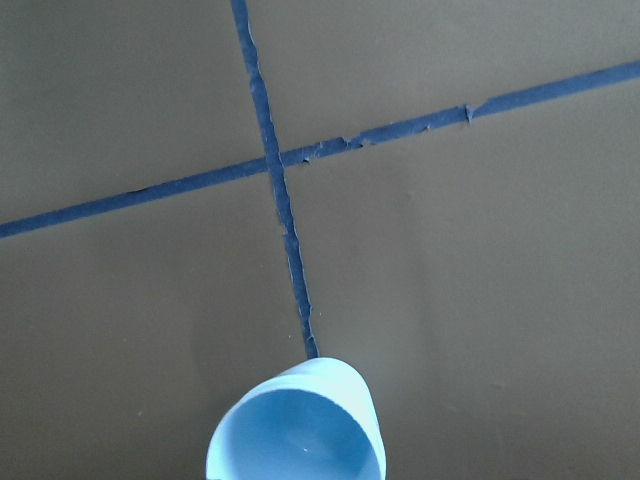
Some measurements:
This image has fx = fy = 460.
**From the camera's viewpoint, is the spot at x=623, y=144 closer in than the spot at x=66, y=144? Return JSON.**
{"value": true}

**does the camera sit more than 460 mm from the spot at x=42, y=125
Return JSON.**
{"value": false}

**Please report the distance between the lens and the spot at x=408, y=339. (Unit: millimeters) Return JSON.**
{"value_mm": 289}

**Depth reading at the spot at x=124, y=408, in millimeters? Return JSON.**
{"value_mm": 317}

